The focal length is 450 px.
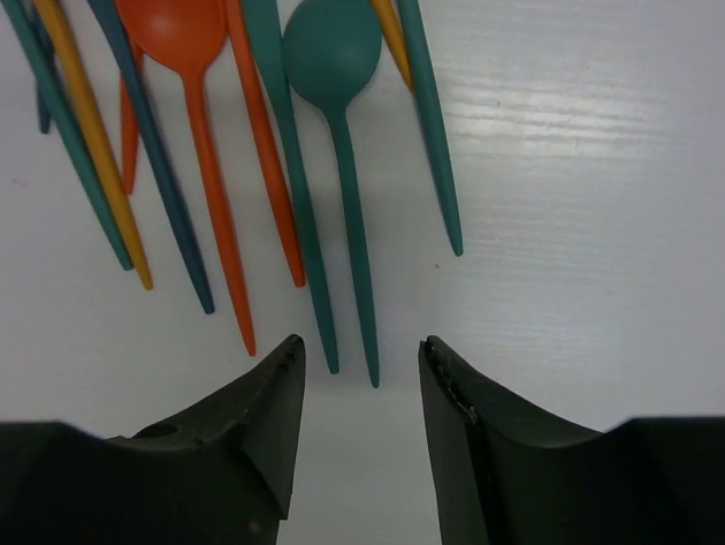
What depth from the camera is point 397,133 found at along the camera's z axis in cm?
18.8

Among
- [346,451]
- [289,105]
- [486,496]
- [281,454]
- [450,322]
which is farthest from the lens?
[346,451]

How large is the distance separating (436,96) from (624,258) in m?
0.107

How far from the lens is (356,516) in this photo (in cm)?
25.2

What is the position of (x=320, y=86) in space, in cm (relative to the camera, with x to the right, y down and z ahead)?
(-1.6, -7.2, 17.5)

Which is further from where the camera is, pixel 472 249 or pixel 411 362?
pixel 411 362

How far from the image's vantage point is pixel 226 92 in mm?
189

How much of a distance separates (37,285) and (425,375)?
8.13 inches

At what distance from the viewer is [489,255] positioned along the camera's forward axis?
0.200 metres

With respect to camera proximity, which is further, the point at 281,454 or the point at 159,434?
the point at 281,454

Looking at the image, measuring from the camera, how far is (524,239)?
196mm

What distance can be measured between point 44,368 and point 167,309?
0.273 feet

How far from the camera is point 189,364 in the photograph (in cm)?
23.2

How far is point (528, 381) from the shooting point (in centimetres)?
21.7

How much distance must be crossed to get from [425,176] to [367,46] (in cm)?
5.6

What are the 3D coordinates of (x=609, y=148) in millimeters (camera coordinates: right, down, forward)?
(100, -51, 182)

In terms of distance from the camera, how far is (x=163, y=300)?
0.222m

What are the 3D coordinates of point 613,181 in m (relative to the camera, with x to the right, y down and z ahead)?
(0.104, -0.038, 0.185)

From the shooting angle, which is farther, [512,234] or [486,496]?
[512,234]

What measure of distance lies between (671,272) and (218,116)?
0.681ft

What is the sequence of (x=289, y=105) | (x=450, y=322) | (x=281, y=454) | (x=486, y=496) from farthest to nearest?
(x=450, y=322)
(x=289, y=105)
(x=281, y=454)
(x=486, y=496)

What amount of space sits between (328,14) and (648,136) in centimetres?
13.5

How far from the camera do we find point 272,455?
9.2 centimetres
